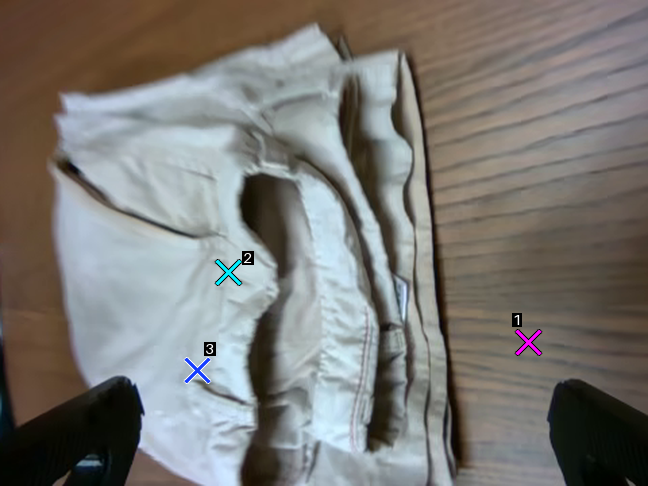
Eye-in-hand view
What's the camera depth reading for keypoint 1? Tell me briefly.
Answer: Keypoint 1 appears at a camera distance of 21.0 cm.
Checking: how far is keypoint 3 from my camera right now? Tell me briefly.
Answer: Seen from the camera, keypoint 3 lies at a depth of 27.0 cm.
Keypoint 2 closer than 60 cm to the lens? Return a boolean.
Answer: True
